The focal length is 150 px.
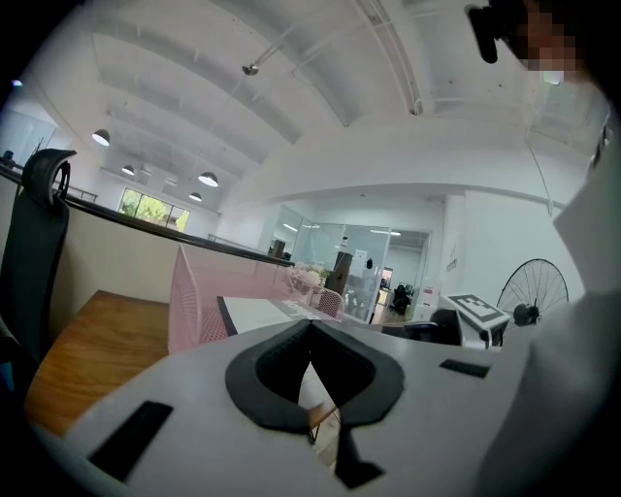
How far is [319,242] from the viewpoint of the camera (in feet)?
14.307

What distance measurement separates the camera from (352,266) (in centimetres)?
360.5

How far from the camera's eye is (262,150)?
11.272ft

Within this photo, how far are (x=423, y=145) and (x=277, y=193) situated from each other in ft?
8.538

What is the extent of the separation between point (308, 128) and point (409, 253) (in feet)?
14.722

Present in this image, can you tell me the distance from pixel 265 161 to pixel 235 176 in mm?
1427

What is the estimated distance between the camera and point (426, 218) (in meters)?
2.719

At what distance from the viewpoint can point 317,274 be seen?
0.579 meters

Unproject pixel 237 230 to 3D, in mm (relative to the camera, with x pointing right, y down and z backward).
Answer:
(-2223, -516, -4115)

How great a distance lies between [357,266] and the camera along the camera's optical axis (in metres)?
3.534

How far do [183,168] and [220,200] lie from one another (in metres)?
1.853

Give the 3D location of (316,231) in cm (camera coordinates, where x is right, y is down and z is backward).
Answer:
(17.3, -50.3, -450.7)

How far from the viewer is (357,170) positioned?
1.811 m

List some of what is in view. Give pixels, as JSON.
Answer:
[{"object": "organizer", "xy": [199, 300]}, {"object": "notebook", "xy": [252, 313]}]

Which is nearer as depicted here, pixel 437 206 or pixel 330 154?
pixel 330 154

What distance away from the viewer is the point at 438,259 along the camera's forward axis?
2.412 meters

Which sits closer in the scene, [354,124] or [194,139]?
[354,124]

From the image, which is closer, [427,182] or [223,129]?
[427,182]
